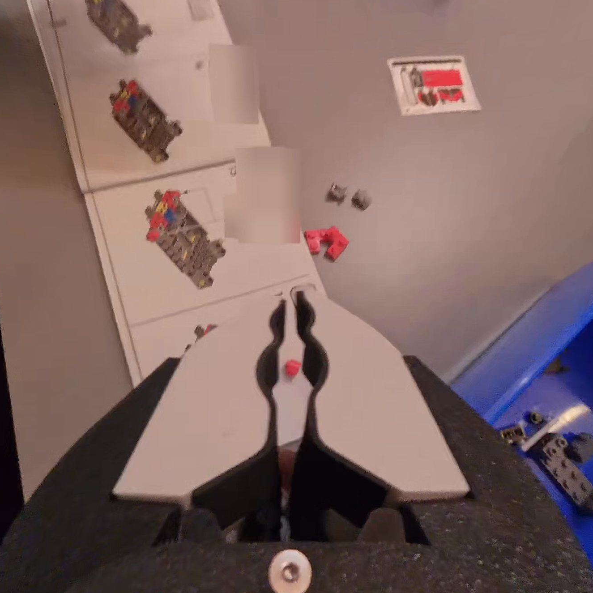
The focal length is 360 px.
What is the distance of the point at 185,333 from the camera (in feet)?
0.712

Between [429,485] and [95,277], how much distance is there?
0.731ft

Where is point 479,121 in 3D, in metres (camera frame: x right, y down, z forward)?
(0.144, -0.134, 0.297)

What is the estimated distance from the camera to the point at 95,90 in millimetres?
264

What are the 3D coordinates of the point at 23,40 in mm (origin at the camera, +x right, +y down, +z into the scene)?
(-193, -179, 273)

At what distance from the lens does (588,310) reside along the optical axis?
13.7cm

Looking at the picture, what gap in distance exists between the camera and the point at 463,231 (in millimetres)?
264

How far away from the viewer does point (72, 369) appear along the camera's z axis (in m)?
0.205

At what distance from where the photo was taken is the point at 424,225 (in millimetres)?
261

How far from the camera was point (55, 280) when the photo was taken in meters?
0.220

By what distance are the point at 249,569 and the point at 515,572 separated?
0.039 metres

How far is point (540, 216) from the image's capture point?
0.902ft

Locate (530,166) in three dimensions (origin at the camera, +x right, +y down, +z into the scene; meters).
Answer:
(0.182, -0.097, 0.289)

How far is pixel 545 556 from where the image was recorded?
52 millimetres
